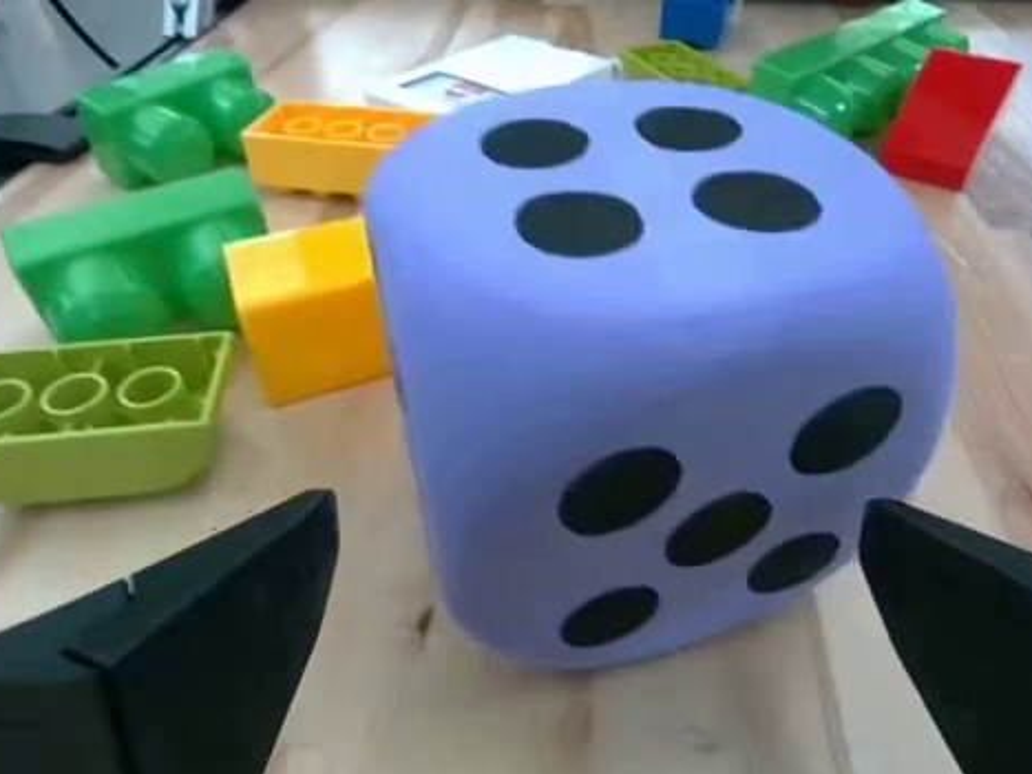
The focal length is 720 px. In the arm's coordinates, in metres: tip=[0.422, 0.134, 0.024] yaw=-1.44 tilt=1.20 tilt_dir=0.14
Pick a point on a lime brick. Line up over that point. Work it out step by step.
Lime brick: at (49, 410)
Going straight down, the gripper lands at: (606, 524)
Offset right in the picture ≈ -0.114 m
Offset up in the picture ≈ 0.041 m
Picture right, in the arm's axes = (cos(yaw), sin(yaw)) = (cos(-1.44), sin(-1.44)) = (0.130, -0.991)
Picture up, in the arm's axes = (-sin(yaw), cos(yaw)) = (0.991, 0.130)
Move = offset right × picture right + offset up × picture up = -0.114 × (0.130, -0.991) + 0.041 × (0.991, 0.130) = (0.026, 0.118) m
New position = tip + move = (0.422, 0.134) + (0.026, 0.118) = (0.448, 0.252) m
Distance to move = √(0.026² + 0.118²) = 0.121 m
Lined up already (within 0.02 m)? 0.121 ≥ 0.02, so no
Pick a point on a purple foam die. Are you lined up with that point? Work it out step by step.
Purple foam die: at (657, 352)
Going straight down, the gripper lands at: (606, 524)
Offset right in the picture ≈ 0.004 m
Offset up in the picture ≈ -0.006 m, ignoring height (the point only appears above the landing spot because of the viewpoint)
Picture right, in the arm's axes = (cos(yaw), sin(yaw)) = (cos(-1.44), sin(-1.44)) = (0.130, -0.991)
Picture up, in the arm's axes = (-sin(yaw), cos(yaw)) = (0.991, 0.130)
Move = offset right × picture right + offset up × picture up = 0.004 × (0.130, -0.991) + (-0.006) × (0.991, 0.130) = (-0.005, -0.005) m
New position = tip + move = (0.422, 0.134) + (-0.005, -0.005) = (0.417, 0.129) m
Distance to move = √((-0.005)² + (-0.005)²) = 0.007 m
Lined up (within 0.02 m)? 0.007 < 0.02, so yes
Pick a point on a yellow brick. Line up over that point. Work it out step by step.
Yellow brick: at (306, 299)
Going straight down, the gripper lands at: (606, 524)
Offset right in the picture ≈ -0.064 m
Offset up in the picture ≈ 0.068 m
Picture right, in the arm's axes = (cos(yaw), sin(yaw)) = (cos(-1.44), sin(-1.44)) = (0.130, -0.991)
Picture up, in the arm's axes = (-sin(yaw), cos(yaw)) = (0.991, 0.130)
Move = offset right × picture right + offset up × picture up = -0.064 × (0.130, -0.991) + 0.068 × (0.991, 0.130) = (0.059, 0.072) m
New position = tip + move = (0.422, 0.134) + (0.059, 0.072) = (0.481, 0.206) m
Distance to move = √(0.059² + 0.072²) = 0.093 m
Lined up already (within 0.02 m)? 0.093 ≥ 0.02, so no
